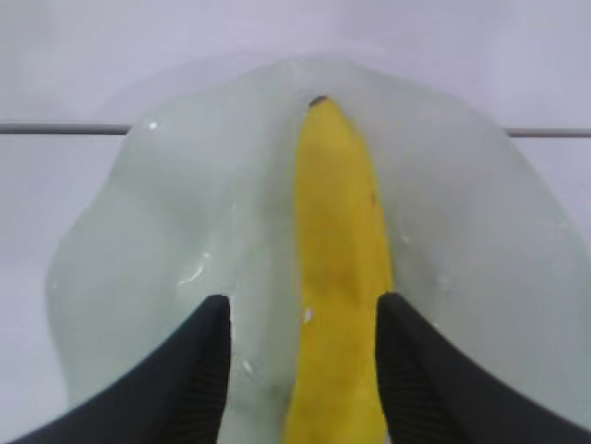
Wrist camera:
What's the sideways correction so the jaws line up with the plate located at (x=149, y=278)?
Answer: 7.4 centimeters to the left.
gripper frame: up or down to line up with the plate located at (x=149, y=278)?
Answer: Down.
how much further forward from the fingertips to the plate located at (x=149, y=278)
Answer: 9.2 centimeters.
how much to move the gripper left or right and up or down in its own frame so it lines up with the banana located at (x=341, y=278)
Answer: 1.6 centimeters to the right and 2.1 centimeters down.
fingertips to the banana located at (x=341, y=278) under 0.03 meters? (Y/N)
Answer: N.
